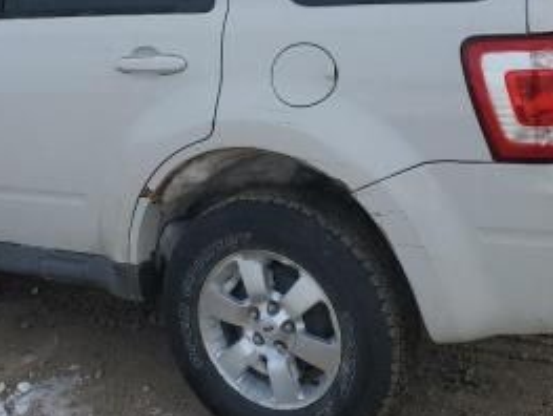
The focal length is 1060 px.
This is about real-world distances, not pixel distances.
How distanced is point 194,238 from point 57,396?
0.90 metres

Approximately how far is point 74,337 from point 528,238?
6.86 ft

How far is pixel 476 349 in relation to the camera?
404cm

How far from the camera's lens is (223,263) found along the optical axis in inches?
129

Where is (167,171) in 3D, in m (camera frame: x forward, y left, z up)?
(3.30, 0.34, 0.12)

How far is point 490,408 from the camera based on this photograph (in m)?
3.63

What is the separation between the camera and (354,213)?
313 centimetres

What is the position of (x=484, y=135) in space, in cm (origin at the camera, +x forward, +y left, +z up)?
(281, -55, 19)

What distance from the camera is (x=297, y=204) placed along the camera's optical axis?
312 centimetres

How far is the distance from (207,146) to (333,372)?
2.52 feet

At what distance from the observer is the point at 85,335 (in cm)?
428

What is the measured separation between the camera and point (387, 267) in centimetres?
310

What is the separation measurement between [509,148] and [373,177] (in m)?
0.38

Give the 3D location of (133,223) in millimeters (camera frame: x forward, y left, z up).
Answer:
(3435, 465, -50)

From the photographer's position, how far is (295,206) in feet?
10.2

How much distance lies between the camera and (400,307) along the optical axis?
310cm

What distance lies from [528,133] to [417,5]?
462 mm

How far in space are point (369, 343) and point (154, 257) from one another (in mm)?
835
